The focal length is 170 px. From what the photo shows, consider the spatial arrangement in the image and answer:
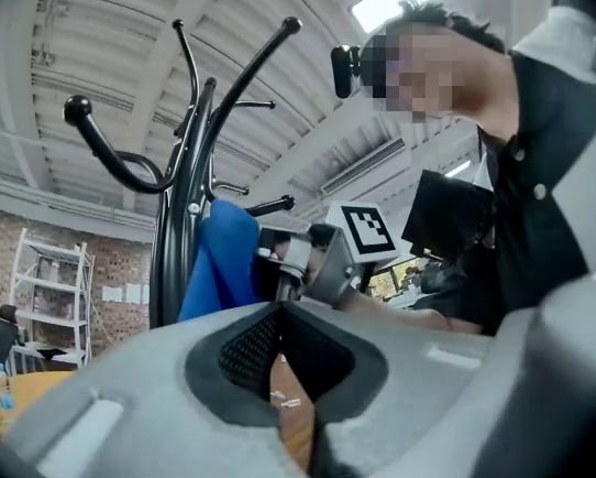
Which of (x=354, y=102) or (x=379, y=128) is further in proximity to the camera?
(x=379, y=128)

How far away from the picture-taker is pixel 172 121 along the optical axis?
123.4 cm

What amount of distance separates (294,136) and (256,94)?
2.374 feet

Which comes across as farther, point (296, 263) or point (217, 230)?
point (296, 263)

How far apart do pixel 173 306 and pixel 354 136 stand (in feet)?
8.563

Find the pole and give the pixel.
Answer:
(166,265)

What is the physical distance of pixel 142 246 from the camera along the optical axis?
218.4cm

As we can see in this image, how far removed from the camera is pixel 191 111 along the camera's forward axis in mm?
178

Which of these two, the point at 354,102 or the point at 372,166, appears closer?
the point at 354,102

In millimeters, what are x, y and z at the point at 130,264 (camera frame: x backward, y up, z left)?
(-1944, -503, 2708)

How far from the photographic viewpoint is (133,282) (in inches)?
75.35

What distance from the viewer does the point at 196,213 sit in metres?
0.137

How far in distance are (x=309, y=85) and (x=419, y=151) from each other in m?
2.433

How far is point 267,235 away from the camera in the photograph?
0.167 m

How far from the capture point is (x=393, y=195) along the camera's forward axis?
3.968 metres

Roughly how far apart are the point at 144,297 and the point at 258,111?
3178mm

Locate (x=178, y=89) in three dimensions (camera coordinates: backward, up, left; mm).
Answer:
(-966, 1408, 1112)

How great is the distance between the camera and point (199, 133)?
0.179m
